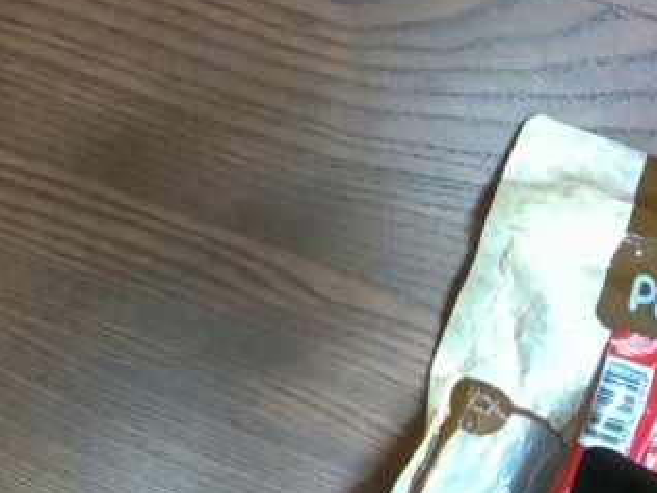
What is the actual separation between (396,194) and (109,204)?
115 millimetres

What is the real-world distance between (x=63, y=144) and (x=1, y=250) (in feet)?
0.179

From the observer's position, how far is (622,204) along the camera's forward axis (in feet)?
0.851

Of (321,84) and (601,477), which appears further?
(321,84)

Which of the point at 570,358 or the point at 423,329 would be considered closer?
the point at 570,358

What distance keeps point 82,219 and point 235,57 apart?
9.1cm

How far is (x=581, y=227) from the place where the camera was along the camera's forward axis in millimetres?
257

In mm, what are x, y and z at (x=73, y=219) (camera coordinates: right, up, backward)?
(-106, 11, -269)

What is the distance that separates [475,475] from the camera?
0.270m

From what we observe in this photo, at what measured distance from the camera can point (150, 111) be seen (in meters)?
0.262

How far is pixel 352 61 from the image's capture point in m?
0.261

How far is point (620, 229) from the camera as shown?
25.7 centimetres

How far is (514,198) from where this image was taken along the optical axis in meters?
0.261

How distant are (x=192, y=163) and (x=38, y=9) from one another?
0.088m

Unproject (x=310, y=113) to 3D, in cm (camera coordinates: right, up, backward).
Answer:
(-0.8, 5.1, -26.4)

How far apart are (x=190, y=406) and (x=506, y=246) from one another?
141mm

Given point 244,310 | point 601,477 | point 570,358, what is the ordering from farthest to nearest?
point 244,310 → point 570,358 → point 601,477

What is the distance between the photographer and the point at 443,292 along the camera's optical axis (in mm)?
276

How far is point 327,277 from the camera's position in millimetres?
275

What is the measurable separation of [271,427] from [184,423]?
0.037 metres

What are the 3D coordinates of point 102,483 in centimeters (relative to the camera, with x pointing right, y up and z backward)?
(-10.0, -10.7, -28.9)

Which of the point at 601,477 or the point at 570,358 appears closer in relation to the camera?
the point at 601,477

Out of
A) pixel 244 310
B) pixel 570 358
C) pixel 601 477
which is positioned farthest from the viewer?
pixel 244 310
